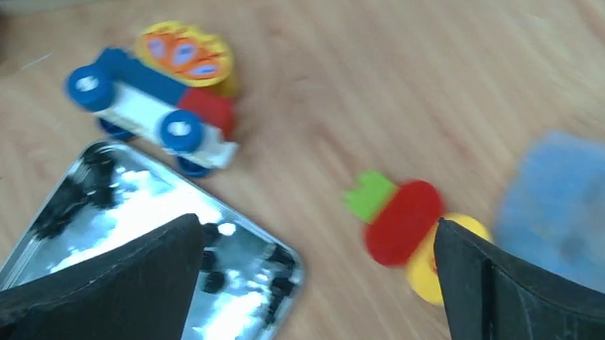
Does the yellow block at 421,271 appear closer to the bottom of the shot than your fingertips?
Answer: Yes.
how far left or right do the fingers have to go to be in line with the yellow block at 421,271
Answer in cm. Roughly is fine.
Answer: About 6 centimetres to the right, I think.
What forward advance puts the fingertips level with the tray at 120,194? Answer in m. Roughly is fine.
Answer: 0.11 metres.
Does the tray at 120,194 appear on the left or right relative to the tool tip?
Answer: Left, I think.
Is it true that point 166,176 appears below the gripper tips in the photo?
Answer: No.
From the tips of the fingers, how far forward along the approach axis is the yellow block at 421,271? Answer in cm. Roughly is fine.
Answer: 5 centimetres in the pointing direction.
